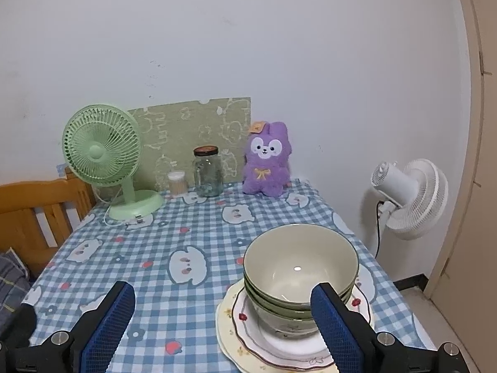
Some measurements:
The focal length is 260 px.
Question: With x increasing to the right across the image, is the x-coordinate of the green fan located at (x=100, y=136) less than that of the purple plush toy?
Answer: yes

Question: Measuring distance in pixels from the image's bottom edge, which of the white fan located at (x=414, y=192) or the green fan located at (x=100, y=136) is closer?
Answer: the white fan

